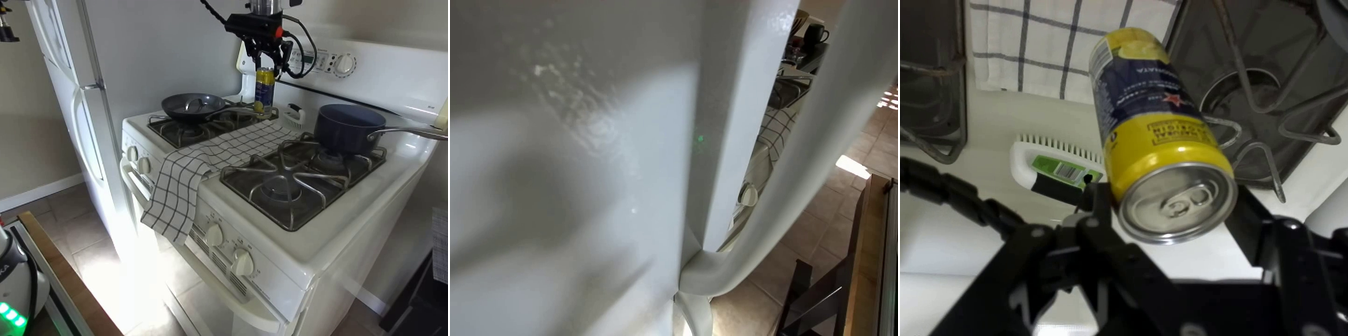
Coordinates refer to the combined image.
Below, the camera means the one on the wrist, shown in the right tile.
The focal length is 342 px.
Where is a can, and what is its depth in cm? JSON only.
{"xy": [1149, 98], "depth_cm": 15.8}
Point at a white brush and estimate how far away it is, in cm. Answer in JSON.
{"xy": [1060, 170], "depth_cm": 35.6}
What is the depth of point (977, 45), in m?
0.282
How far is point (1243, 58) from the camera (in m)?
0.322
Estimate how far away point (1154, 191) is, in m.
0.142
